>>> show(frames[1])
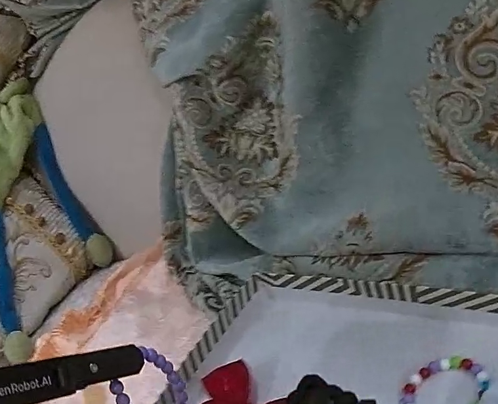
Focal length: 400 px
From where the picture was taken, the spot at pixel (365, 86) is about 36.1cm away.
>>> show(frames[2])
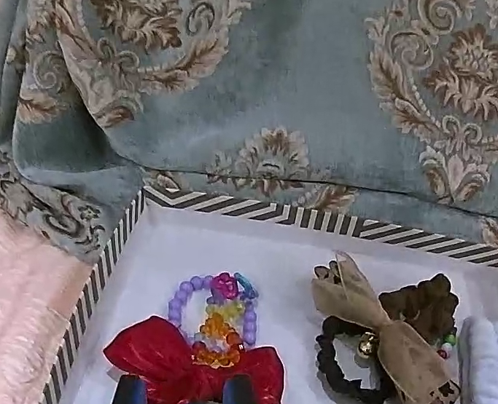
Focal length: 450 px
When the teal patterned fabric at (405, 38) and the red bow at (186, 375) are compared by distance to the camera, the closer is the red bow.
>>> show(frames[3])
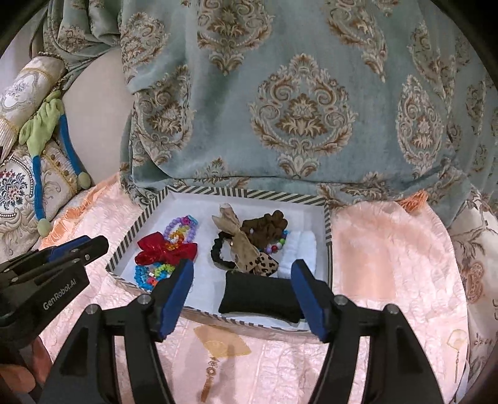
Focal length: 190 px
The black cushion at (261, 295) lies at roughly 20.5cm from the camera.
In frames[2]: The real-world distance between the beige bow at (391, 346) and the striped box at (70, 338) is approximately 19.8cm.
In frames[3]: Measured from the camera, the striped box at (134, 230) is 31.1cm away.
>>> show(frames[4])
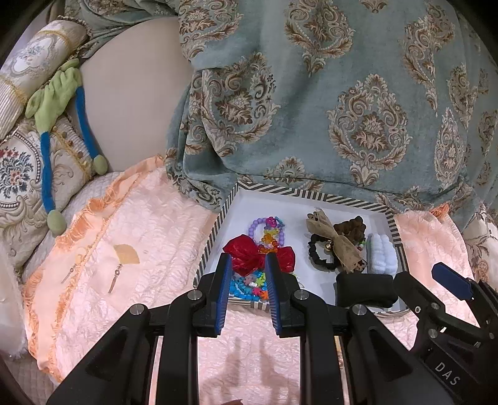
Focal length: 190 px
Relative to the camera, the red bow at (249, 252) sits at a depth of 27.5cm.
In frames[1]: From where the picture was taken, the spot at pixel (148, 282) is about 59.9cm away.
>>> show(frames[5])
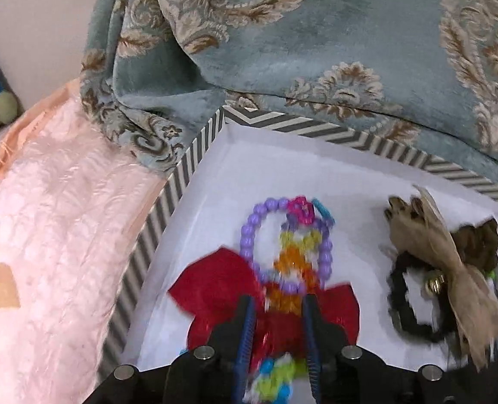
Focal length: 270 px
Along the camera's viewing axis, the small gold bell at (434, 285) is 13.8cm out.
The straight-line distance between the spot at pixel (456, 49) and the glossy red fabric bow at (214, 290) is 28.9cm.
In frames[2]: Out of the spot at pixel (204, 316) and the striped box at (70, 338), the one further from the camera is the spot at pixel (204, 316).
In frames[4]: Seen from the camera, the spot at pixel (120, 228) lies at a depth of 32.8cm.
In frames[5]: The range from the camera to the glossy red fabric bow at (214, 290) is 13.3cm.
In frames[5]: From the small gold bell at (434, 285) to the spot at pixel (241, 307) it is 13.2cm.
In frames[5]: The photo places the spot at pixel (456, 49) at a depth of 16.1cm.
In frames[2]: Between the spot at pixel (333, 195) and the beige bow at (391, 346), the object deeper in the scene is the spot at pixel (333, 195).
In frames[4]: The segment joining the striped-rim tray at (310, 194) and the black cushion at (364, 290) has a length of 20.6cm.
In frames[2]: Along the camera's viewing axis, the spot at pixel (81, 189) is 37.6cm out.
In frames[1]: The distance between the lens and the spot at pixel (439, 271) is 32.1cm.
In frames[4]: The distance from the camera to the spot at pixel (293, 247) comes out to 30.4cm.
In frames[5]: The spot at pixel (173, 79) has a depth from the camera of 24.6cm.
